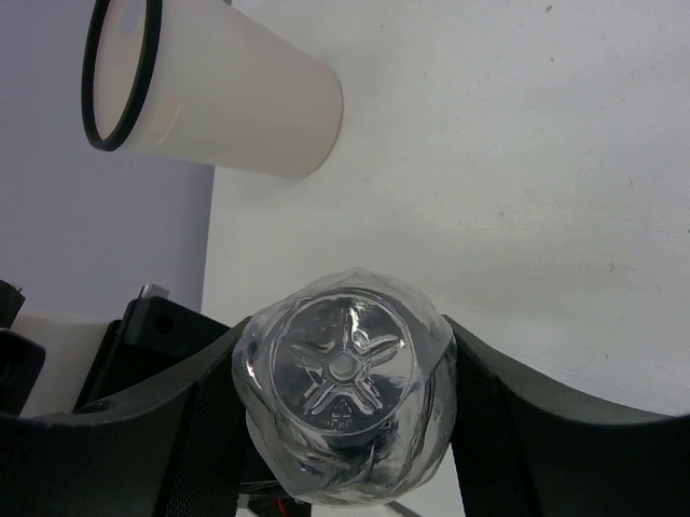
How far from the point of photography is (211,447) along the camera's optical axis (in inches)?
3.71

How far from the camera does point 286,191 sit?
605 mm

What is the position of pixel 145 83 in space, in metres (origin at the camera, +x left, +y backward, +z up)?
(0.174, -0.350, 0.152)

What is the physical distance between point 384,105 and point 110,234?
1.632 ft

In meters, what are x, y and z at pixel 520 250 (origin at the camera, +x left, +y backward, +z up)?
(-0.146, -0.371, 0.013)

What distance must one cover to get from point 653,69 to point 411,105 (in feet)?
0.73

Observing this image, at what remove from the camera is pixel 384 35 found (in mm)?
492

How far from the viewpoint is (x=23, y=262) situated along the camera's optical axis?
609mm

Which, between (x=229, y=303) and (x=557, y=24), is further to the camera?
(x=229, y=303)

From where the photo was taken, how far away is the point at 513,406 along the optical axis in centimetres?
7.4

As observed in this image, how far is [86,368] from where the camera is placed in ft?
0.54

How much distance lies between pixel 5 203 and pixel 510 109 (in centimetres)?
66.7

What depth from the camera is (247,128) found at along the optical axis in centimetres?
43.9

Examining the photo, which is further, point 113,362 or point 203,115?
point 203,115

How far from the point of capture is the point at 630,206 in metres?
0.32

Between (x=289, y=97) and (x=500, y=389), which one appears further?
(x=289, y=97)

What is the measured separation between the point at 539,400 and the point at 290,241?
53.8 centimetres

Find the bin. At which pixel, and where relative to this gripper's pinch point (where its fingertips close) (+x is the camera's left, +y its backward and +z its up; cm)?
[232, 97], offset (11.5, -25.6, 17.9)
